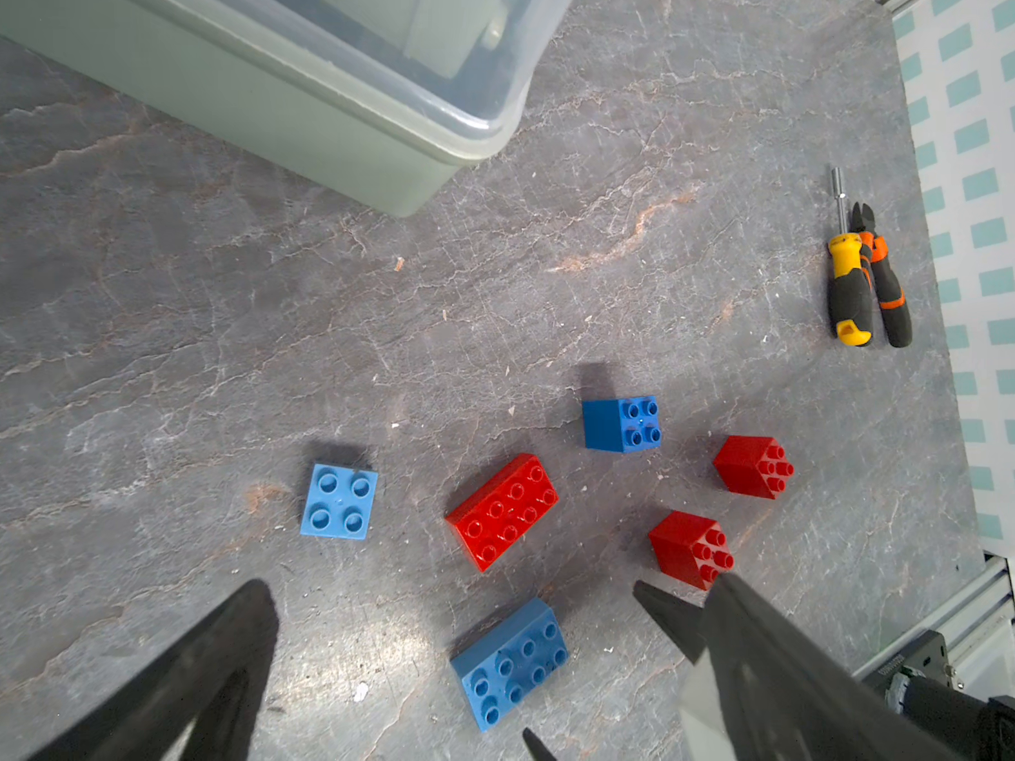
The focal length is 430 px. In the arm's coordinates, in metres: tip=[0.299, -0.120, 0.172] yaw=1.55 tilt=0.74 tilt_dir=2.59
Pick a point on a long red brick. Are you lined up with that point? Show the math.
Long red brick: at (503, 511)
Where the gripper would land if lowered vertically: (369, 507)
Offset right in the image ≈ 0.077 m
Offset up in the image ≈ -0.007 m
Image right, in the arm's axes = (cos(yaw), sin(yaw)) = (cos(1.55), sin(1.55)) = (0.021, 1.000)
Image up, in the arm's axes = (-sin(yaw), cos(yaw)) = (-1.000, 0.021)
Move = offset right × image right + offset up × image up = 0.077 × (0.021, 1.000) + (-0.007) × (-1.000, 0.021) = (0.009, 0.077) m
Target = tip + move = (0.299, -0.120) + (0.009, 0.077) = (0.308, -0.043) m
Distance to move = √(0.009² + 0.077²) = 0.078 m
Lined up (within 0.02 m)? 0.078 ≥ 0.02, so no
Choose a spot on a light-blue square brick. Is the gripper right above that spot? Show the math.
Light-blue square brick: at (340, 502)
Where the gripper would land if lowered vertically: (369, 507)
Offset right in the image ≈ -0.015 m
Offset up in the image ≈ 0.004 m
Image right, in the arm's axes = (cos(yaw), sin(yaw)) = (cos(1.55), sin(1.55)) = (0.021, 1.000)
Image up, in the arm's axes = (-sin(yaw), cos(yaw)) = (-1.000, 0.021)
Move = offset right × image right + offset up × image up = -0.015 × (0.021, 1.000) + 0.004 × (-1.000, 0.021) = (-0.004, -0.015) m
Target = tip + move = (0.299, -0.120) + (-0.004, -0.015) = (0.295, -0.135) m
Distance to move = √((-0.004)² + (-0.015)²) = 0.016 m
Lined up (within 0.02 m)? 0.016 < 0.02, so yes
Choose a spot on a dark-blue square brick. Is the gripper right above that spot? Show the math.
Dark-blue square brick: at (622, 424)
Where the gripper would land if lowered vertically: (369, 507)
Offset right in the image ≈ 0.153 m
Offset up in the image ≈ 0.041 m
Image right, in the arm's axes = (cos(yaw), sin(yaw)) = (cos(1.55), sin(1.55)) = (0.021, 1.000)
Image up, in the arm's axes = (-sin(yaw), cos(yaw)) = (-1.000, 0.021)
Move = offset right × image right + offset up × image up = 0.153 × (0.021, 1.000) + 0.041 × (-1.000, 0.021) = (-0.038, 0.154) m
Target = tip + move = (0.299, -0.120) + (-0.038, 0.154) = (0.261, 0.034) m
Distance to move = √((-0.038)² + 0.154²) = 0.159 m
Lined up (within 0.02 m)? 0.159 ≥ 0.02, so no
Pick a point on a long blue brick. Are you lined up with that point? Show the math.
Long blue brick: at (509, 662)
Where the gripper would land if lowered vertically: (369, 507)
Offset right in the image ≈ 0.081 m
Offset up in the image ≈ -0.084 m
Image right, in the arm's axes = (cos(yaw), sin(yaw)) = (cos(1.55), sin(1.55)) = (0.021, 1.000)
Image up, in the arm's axes = (-sin(yaw), cos(yaw)) = (-1.000, 0.021)
Move = offset right × image right + offset up × image up = 0.081 × (0.021, 1.000) + (-0.084) × (-1.000, 0.021) = (0.086, 0.079) m
Target = tip + move = (0.299, -0.120) + (0.086, 0.079) = (0.385, -0.041) m
Distance to move = √(0.086² + 0.079²) = 0.117 m
Lined up (within 0.02 m)? 0.117 ≥ 0.02, so no
